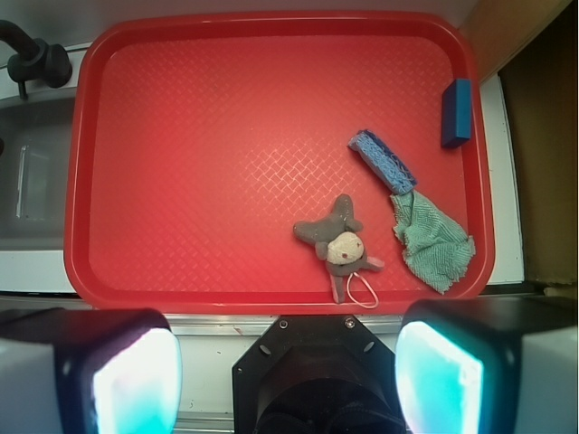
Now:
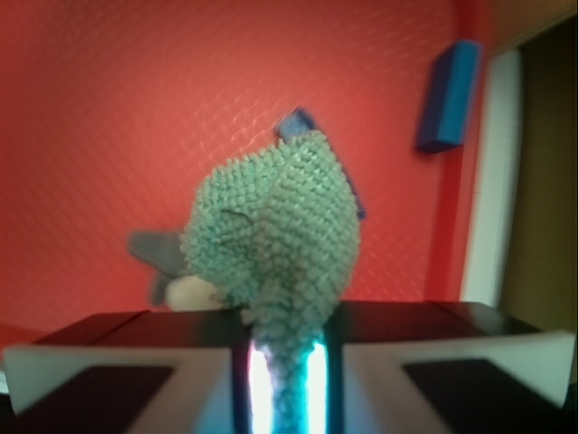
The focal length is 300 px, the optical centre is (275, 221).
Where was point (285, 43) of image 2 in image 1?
[350, 97]
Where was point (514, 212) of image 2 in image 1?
[519, 179]
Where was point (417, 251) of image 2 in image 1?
[456, 213]
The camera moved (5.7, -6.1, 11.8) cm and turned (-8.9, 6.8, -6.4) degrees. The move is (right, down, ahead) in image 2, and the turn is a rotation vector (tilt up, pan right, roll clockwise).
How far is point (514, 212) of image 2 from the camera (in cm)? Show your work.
Same point in image 1: (519, 179)
Lens distortion: too large to triangulate
Estimated depth ≈ 21.5 cm
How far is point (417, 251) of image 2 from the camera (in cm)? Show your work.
Same point in image 1: (456, 213)
Lens distortion: too large to triangulate
Estimated depth ≈ 21.3 cm
